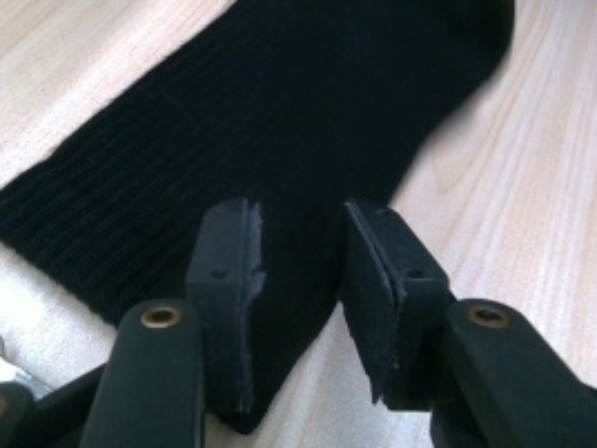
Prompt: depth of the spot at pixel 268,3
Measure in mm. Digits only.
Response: 148

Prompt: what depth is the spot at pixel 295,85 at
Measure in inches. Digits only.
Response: 4.9

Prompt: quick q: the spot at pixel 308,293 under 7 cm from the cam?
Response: No

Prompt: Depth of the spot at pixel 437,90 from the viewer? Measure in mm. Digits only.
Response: 160

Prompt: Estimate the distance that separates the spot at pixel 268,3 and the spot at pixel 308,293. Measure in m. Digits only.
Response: 0.097

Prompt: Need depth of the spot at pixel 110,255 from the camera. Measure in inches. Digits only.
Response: 3.8

